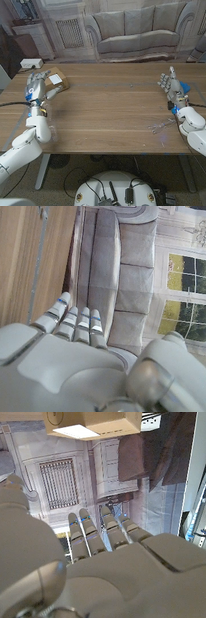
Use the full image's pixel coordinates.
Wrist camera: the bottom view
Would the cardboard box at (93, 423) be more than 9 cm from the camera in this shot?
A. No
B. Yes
B

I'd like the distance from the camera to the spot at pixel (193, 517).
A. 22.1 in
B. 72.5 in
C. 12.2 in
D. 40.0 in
B

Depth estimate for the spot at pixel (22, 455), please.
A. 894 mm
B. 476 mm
B

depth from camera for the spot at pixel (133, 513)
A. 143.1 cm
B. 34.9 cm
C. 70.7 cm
C

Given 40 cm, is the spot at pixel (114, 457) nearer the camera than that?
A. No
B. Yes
A

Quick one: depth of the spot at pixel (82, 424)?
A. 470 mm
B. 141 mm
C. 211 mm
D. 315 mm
C

